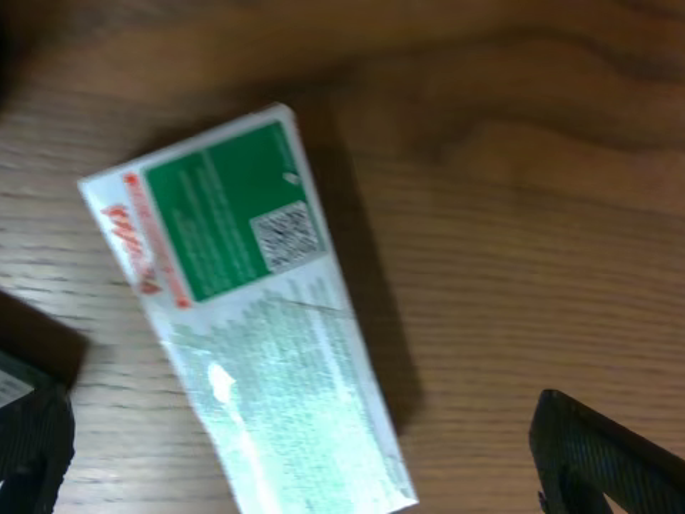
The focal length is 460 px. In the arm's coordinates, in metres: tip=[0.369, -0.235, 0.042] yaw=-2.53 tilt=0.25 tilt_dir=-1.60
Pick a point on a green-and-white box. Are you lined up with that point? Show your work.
Green-and-white box: pixel (206, 209)
Spot straight below the gripper: (286, 368)
Gap right in the image ≈ -0.019 m
Gap up in the image ≈ 0.041 m
Image right, in the arm's axes = (cos(yaw), sin(yaw)) = (cos(-2.53), sin(-2.53)) = (-0.819, -0.574)
Image up, in the arm's axes = (-sin(yaw), cos(yaw)) = (0.574, -0.819)
Move = gap right × image right + gap up × image up = -0.019 × (-0.819, -0.574) + 0.041 × (0.574, -0.819) = (0.039, -0.023) m
Target = tip + move = (0.369, -0.235) + (0.039, -0.023) = (0.408, -0.258) m
Distance to move = √(0.039² + (-0.023)²) = 0.045 m
Lined up (within 0.02 m)? 0.045 ≥ 0.02, so no
